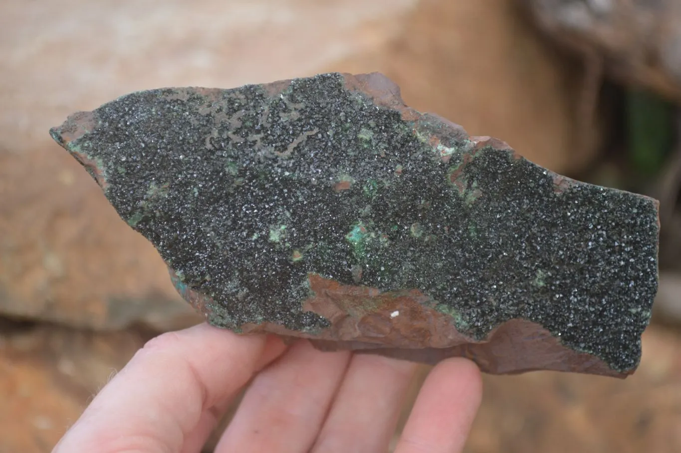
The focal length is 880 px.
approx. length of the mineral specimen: 14.0 cm.
